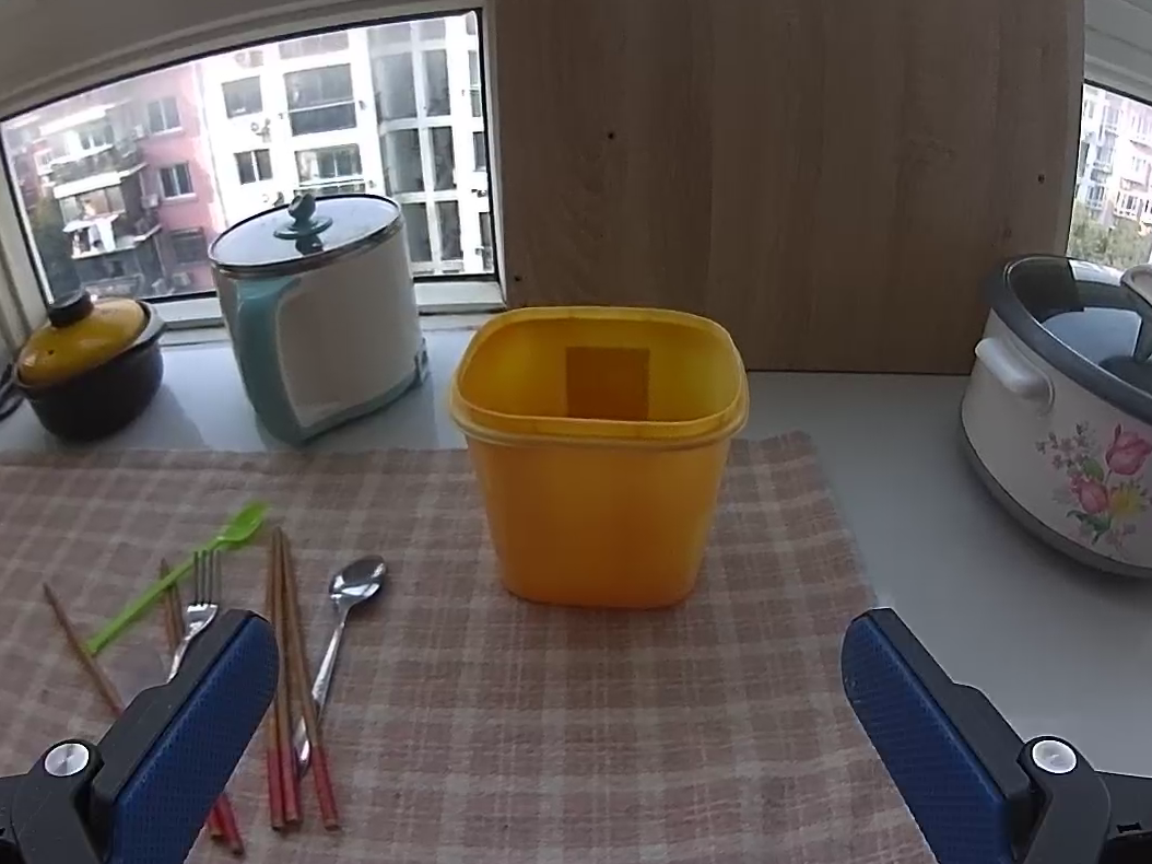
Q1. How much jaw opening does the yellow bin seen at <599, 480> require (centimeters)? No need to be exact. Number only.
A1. 12

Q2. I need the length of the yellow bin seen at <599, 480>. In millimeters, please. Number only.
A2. 172

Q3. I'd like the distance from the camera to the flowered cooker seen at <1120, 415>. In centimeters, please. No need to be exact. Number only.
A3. 30

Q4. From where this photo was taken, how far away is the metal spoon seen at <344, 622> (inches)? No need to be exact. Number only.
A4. 15

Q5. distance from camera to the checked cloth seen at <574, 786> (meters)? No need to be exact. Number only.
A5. 0.29

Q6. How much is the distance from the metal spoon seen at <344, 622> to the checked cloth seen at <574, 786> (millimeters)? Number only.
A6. 168

